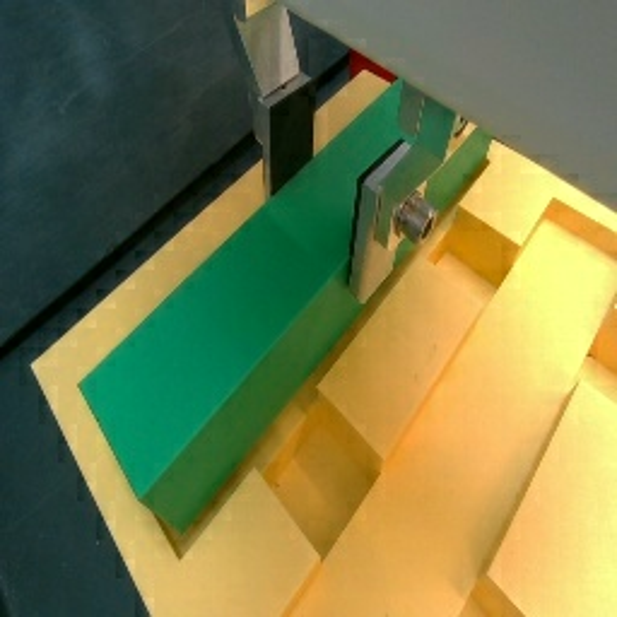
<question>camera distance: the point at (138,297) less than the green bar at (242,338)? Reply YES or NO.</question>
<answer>NO</answer>
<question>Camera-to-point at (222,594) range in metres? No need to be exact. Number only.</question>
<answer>0.12</answer>
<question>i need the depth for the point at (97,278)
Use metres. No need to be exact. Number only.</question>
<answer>0.26</answer>
